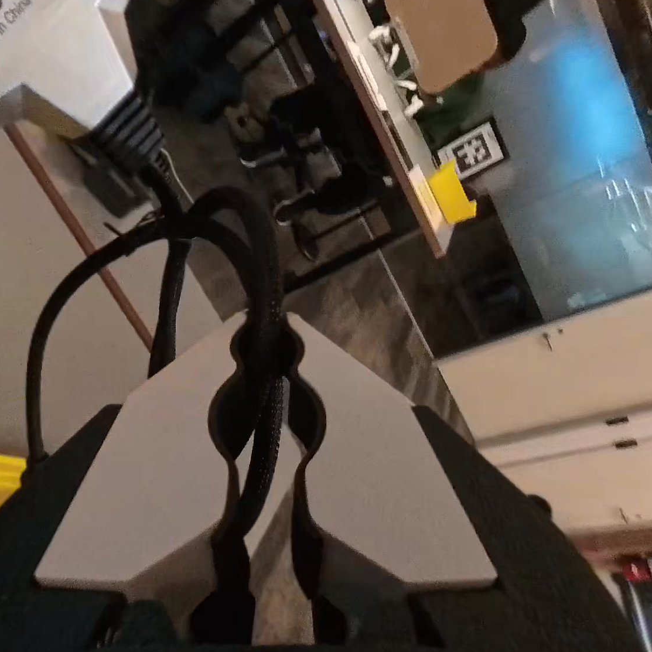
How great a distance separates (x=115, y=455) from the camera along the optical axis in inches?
3.10

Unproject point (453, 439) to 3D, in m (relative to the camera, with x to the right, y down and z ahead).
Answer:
(0.023, 0.022, 0.090)

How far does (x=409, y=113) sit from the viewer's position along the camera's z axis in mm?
2051

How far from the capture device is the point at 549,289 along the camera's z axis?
394.4cm

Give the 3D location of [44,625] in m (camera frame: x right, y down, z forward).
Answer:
(-0.035, 0.038, 0.053)

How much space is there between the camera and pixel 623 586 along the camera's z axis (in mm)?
3907

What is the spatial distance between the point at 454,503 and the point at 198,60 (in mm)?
2313

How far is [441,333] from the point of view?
170.90 inches

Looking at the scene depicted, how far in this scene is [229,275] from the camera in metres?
2.10

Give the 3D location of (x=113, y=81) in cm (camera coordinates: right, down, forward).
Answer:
(-5.7, -6.5, 12.5)

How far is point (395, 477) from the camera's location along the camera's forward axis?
3.15 inches

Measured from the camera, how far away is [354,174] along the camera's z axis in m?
2.30

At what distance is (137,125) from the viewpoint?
0.13 m
